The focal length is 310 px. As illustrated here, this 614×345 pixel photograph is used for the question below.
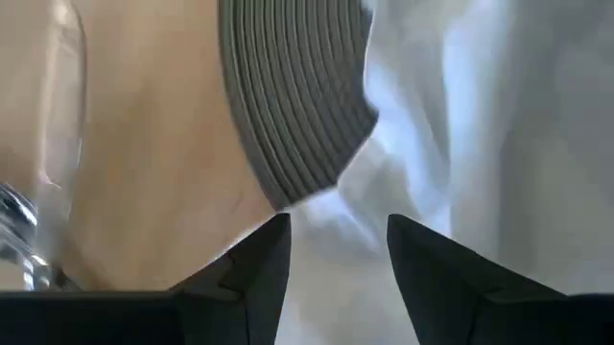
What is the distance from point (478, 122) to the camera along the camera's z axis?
0.509 ft

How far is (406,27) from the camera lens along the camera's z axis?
0.161m

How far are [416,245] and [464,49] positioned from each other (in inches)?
4.85

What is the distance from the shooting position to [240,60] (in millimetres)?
171

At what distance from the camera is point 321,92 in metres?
0.165

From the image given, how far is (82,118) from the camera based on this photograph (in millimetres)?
174

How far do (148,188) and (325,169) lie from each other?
3.80 inches

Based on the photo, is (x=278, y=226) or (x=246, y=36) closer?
(x=278, y=226)

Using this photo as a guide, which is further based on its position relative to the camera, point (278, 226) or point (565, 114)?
point (565, 114)

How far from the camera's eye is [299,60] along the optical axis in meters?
0.167

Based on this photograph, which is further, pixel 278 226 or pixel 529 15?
pixel 529 15

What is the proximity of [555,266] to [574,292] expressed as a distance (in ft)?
0.042

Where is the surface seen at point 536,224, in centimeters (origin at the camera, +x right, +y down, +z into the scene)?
(11.3, 2.4, 15.3)

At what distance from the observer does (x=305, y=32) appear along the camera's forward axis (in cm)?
16.8

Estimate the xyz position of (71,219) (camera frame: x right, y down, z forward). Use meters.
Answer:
(-0.130, 0.024, 0.169)

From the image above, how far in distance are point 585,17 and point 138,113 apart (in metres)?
0.241

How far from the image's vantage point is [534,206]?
0.509ft
